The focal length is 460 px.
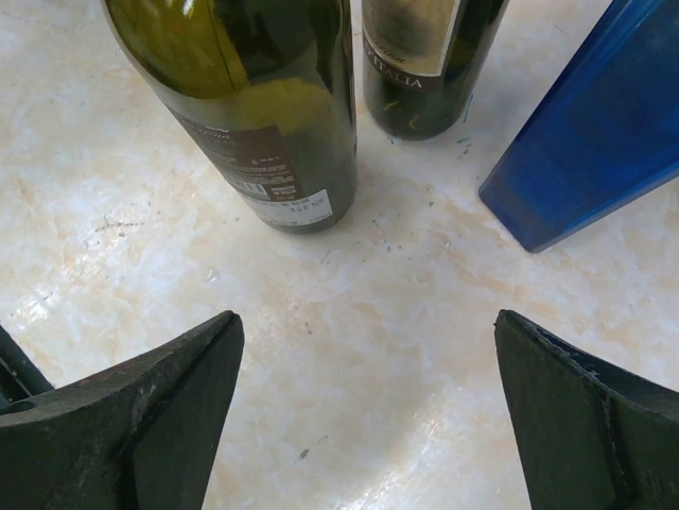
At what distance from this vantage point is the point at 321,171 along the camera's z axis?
0.213 meters

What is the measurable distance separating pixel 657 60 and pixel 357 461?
0.844 ft

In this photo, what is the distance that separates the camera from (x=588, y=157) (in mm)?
186

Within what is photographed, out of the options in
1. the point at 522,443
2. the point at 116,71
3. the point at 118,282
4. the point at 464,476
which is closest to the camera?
the point at 522,443

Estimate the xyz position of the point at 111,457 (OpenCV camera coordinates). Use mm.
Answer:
(-37, 33, 78)

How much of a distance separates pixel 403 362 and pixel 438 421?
43mm

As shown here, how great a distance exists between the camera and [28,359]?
1.021ft

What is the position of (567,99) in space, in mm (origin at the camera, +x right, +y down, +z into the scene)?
(90, -62, 174)

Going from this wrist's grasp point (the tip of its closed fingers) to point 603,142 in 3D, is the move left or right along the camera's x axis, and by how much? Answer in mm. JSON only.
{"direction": "right", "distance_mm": 94}

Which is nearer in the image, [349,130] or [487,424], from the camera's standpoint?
[349,130]

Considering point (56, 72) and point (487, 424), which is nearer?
point (487, 424)

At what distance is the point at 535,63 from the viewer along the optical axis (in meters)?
0.331

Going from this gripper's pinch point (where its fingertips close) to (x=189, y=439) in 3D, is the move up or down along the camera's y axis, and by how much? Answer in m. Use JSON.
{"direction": "down", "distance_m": 0.021}

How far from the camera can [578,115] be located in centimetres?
17.4

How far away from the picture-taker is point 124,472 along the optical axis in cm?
8.2

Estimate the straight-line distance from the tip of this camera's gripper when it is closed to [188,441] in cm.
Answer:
6.4

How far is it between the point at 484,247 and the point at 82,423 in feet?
0.898

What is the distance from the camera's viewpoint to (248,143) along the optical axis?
0.550ft

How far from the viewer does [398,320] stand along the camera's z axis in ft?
0.983

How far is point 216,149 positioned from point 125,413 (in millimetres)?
117

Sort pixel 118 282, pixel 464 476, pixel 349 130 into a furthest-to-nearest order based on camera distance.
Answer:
pixel 118 282 → pixel 464 476 → pixel 349 130

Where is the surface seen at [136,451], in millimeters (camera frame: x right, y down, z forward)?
(-36, 35, 85)

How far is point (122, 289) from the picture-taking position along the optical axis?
0.314 meters

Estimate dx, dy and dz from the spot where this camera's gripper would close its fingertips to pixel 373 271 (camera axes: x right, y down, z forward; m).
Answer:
(0.014, -0.010, 0.158)

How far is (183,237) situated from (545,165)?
232 millimetres

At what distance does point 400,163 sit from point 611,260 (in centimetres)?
16.1

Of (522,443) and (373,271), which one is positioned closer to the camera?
(522,443)
